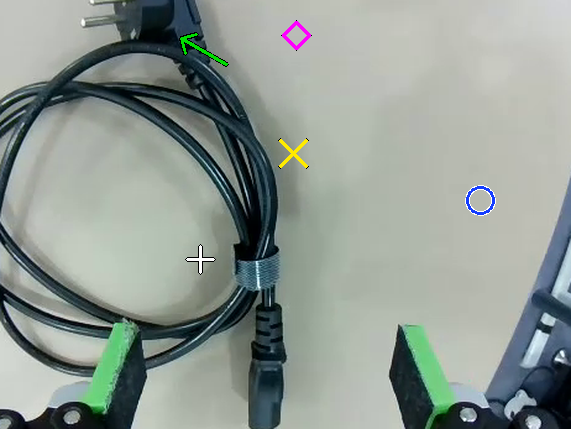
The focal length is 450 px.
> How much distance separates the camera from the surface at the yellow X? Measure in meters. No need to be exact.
0.21 metres, roughly.
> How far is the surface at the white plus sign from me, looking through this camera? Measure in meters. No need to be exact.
Around 0.21 metres.
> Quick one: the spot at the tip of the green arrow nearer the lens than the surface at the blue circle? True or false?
true
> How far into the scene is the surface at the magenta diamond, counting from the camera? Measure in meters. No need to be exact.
I'd estimate 0.20 metres.
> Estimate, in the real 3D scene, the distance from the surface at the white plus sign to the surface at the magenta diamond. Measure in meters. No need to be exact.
Best guess: 0.12 metres.
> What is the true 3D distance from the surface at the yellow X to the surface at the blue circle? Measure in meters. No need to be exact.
About 0.10 metres, straight-line.
